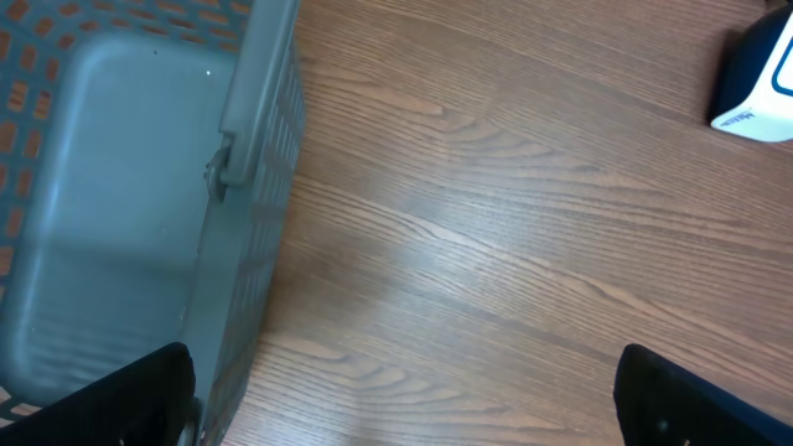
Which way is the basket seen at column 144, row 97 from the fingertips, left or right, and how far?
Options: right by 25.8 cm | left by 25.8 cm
left by 25.8 cm
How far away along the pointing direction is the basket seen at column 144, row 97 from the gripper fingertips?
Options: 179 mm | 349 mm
349 mm
